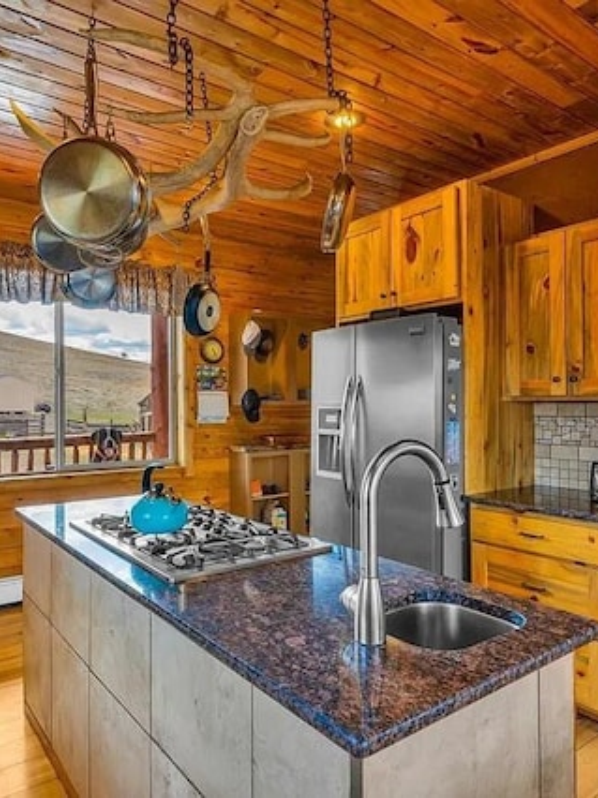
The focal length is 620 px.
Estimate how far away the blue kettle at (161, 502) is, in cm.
200.6
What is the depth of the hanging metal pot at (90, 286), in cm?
302.1
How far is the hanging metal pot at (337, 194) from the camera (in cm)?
192.0
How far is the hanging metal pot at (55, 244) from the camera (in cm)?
221.5
